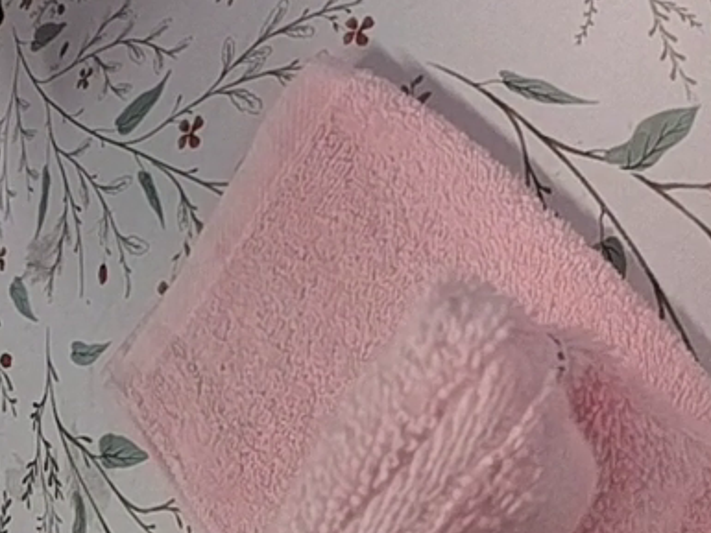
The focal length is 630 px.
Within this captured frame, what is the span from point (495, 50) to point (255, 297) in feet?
0.350

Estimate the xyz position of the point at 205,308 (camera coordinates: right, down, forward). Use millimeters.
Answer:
(-50, 14, 206)

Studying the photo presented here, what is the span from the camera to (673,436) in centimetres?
13.4

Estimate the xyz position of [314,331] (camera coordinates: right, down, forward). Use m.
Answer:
(-0.012, 0.020, 0.190)

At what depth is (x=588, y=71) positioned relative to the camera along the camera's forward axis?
6.43 inches

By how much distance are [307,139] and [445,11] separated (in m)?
0.060

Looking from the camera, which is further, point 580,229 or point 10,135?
point 10,135

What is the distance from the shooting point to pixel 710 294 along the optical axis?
14.1 cm

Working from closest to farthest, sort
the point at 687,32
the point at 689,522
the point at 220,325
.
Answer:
1. the point at 689,522
2. the point at 687,32
3. the point at 220,325

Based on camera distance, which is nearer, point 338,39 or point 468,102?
point 468,102

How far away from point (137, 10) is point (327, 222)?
156 mm

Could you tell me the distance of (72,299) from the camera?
25.1 cm

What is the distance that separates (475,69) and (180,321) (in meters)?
0.128

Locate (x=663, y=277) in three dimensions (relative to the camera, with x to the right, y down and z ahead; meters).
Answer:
(0.078, 0.002, 0.147)

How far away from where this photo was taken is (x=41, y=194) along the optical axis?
0.905 ft

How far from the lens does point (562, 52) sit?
16.8 centimetres

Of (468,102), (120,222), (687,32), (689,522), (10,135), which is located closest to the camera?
(689,522)

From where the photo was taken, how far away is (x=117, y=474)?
0.224 meters

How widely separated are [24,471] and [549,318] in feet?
0.790

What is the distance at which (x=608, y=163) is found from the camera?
157mm

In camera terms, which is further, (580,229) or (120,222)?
(120,222)

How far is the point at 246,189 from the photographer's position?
206 mm

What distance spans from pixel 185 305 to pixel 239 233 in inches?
1.26
